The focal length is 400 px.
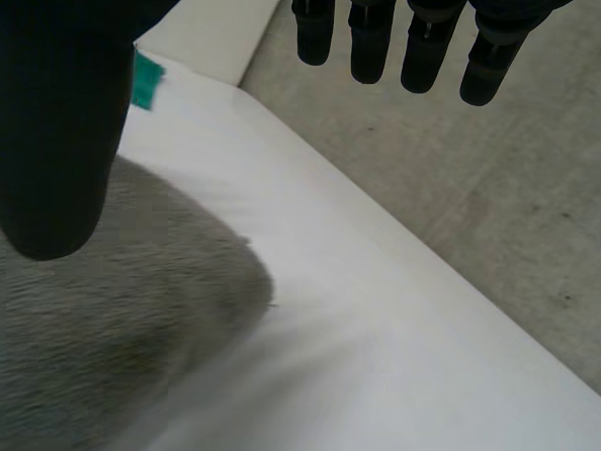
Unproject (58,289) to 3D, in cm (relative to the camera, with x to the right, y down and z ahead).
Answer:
(-13.8, 3.7, 22.3)

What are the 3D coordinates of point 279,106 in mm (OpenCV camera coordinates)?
(-46, -265, 888)

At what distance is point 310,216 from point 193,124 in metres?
0.21

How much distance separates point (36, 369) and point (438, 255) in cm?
61.7

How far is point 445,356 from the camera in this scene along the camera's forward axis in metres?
0.40

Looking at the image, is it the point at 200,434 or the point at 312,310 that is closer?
the point at 200,434

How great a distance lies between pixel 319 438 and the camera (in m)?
0.24

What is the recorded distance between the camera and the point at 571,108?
0.56 metres

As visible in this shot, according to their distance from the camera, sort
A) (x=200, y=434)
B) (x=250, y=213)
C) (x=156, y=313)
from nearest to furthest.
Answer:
(x=200, y=434), (x=156, y=313), (x=250, y=213)

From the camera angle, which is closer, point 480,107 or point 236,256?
point 236,256

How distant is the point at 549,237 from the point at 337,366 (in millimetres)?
452

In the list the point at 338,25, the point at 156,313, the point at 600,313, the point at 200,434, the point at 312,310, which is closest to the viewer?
the point at 200,434

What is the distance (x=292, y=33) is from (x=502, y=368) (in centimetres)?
74.6

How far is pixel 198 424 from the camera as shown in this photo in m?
0.20

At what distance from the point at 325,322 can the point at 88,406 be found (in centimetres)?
19.5

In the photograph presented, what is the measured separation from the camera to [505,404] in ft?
1.26

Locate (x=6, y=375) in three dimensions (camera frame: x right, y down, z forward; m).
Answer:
(-0.131, 0.067, 0.173)

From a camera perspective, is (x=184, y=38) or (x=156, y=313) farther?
(x=184, y=38)

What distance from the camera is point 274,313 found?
0.31m

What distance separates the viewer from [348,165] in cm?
78.5

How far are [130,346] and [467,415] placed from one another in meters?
0.28

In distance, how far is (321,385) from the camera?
0.897ft

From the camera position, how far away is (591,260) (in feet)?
1.82
